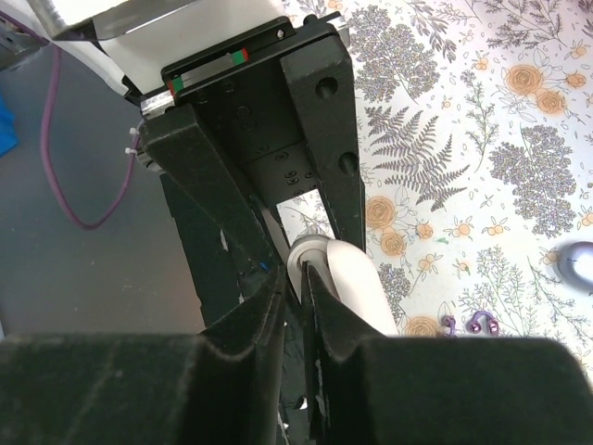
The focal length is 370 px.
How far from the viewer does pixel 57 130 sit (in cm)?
54.7

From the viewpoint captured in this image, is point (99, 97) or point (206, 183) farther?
point (99, 97)

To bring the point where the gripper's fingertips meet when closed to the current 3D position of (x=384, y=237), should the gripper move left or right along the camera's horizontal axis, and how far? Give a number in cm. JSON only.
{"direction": "right", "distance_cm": 10.4}

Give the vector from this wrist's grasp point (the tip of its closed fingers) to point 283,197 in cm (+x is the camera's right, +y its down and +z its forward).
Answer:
(-0.6, -3.6, 5.4)

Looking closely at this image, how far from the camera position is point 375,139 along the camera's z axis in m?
0.454

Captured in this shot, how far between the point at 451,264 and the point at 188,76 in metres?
0.368

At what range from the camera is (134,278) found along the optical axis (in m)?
0.480

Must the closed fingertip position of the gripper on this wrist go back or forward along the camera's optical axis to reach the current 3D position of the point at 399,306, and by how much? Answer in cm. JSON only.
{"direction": "forward", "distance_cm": 26.3}

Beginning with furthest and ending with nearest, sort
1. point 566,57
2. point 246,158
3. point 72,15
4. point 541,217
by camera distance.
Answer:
point 566,57 → point 541,217 → point 246,158 → point 72,15

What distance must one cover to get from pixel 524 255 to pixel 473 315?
0.088 m

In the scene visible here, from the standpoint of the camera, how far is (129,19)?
0.348 ft

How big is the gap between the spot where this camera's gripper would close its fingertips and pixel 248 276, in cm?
31.1

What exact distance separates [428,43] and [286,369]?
0.443 m

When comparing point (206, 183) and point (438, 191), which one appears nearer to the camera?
point (206, 183)

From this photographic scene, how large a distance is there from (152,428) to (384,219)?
1.368ft

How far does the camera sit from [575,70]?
424 mm

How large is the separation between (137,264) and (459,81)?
0.475 metres

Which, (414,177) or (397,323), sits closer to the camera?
(397,323)

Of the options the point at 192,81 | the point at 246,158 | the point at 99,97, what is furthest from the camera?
the point at 99,97

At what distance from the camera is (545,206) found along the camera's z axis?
1.324 feet

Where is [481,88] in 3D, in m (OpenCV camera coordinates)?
(0.225, -0.169, 0.441)

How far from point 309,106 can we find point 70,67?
1.989 feet

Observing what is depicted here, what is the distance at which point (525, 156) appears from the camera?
41.7cm

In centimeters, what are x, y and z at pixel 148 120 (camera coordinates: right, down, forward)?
(-5.0, -3.6, 12.3)

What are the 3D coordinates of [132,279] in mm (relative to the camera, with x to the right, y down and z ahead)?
(-218, 70, 480)

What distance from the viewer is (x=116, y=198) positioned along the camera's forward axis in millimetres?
506

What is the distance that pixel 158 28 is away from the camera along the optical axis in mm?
113
